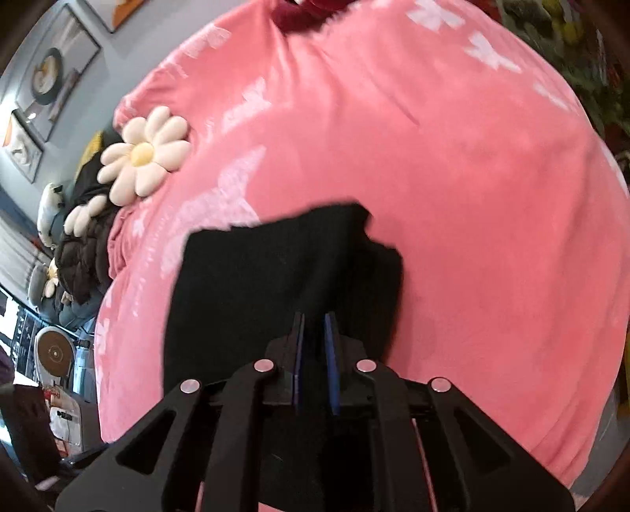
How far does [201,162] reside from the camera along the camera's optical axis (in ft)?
1.941

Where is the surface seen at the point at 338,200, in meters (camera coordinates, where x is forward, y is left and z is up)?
(0.262, -0.026, 0.062)

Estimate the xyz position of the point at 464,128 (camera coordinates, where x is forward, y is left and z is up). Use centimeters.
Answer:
(23.0, -18.8, 16.1)

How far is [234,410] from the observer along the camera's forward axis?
56 millimetres

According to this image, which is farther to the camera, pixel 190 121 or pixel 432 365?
pixel 190 121

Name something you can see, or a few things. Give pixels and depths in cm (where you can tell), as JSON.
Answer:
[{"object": "cloth", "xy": [275, 283]}, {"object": "daisy cushion", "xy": [144, 155], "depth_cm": 80.9}]

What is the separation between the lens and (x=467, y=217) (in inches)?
7.69

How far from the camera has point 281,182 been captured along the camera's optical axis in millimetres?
320

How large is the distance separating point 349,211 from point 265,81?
0.826 m

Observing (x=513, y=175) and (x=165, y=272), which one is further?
(x=165, y=272)

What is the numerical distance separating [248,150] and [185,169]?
1.329 feet

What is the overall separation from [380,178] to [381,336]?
0.603 feet

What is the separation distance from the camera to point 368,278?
17.7cm

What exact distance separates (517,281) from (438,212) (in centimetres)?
10.3

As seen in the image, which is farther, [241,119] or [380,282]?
[241,119]

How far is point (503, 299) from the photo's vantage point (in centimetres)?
14.6

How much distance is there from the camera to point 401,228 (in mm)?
218

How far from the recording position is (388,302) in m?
0.174
